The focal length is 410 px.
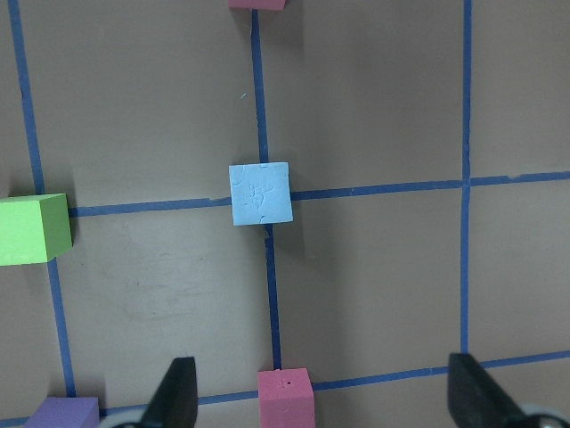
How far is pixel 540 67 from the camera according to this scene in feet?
1.599

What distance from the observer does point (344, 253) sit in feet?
1.616

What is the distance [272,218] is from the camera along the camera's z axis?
416 millimetres

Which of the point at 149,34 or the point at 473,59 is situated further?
the point at 473,59

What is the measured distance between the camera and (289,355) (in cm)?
50.3

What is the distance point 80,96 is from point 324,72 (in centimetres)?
26.3

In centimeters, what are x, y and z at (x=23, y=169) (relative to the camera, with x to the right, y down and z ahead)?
(-28.1, -4.9, 43.9)

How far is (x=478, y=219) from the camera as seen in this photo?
50.6 centimetres

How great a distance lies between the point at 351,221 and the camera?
1.601 feet

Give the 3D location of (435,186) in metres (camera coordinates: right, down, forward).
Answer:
(0.176, -0.034, 0.493)

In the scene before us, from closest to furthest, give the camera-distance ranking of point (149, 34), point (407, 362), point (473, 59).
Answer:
point (149, 34) → point (473, 59) → point (407, 362)

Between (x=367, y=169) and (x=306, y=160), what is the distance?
7.2cm

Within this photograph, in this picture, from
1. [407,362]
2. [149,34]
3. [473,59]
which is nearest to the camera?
[149,34]

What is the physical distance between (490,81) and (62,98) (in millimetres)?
478

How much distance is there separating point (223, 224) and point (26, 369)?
0.279 meters

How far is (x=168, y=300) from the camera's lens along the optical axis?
1.562ft

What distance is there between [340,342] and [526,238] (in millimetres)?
267

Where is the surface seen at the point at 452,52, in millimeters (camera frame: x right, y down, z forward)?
(190, -187, 473)

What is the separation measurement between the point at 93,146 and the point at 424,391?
1.627ft

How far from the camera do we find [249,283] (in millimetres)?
485

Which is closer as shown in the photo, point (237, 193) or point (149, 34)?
point (237, 193)

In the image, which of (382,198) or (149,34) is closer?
(149,34)

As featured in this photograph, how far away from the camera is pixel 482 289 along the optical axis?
20.44 inches
